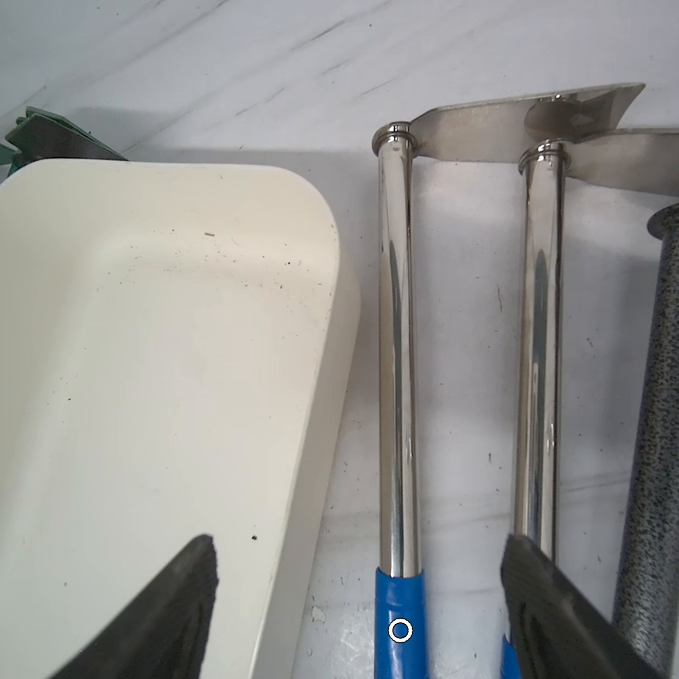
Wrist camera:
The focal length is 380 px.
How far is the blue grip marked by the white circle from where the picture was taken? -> 18.8cm.
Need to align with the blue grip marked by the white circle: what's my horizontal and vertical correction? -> 1.8cm to the right; 11.5cm down.
